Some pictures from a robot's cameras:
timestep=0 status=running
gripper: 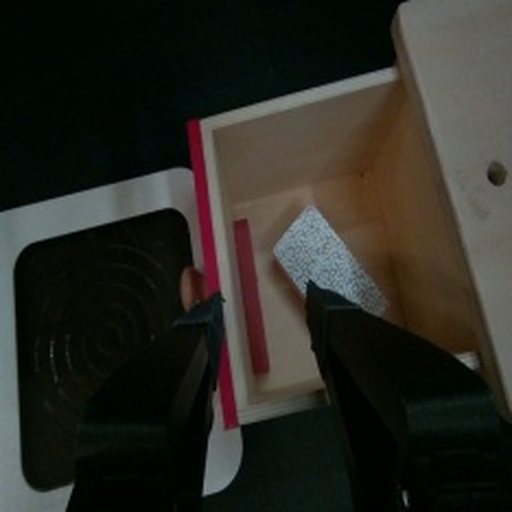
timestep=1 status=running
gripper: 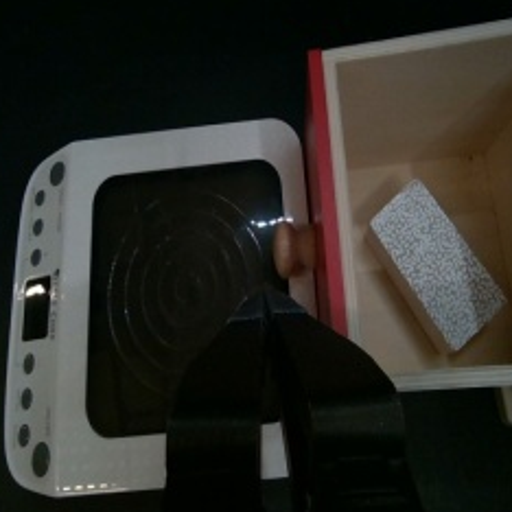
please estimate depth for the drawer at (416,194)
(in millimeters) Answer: 206 millimetres
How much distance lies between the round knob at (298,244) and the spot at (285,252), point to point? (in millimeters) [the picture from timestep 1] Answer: 8 millimetres
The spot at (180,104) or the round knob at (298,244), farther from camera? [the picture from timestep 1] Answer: the spot at (180,104)
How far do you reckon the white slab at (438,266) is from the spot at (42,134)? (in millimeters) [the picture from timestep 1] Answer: 270 millimetres
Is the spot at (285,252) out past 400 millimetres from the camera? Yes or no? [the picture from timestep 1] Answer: no
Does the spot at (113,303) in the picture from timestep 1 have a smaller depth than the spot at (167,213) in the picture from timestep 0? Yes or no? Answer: yes
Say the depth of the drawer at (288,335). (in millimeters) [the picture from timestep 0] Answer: 232 millimetres
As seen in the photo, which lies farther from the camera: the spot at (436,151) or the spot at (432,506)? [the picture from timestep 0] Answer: the spot at (436,151)
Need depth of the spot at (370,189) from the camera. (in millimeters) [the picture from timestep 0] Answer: 255 millimetres
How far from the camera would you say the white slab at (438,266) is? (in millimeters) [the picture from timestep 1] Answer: 195 millimetres
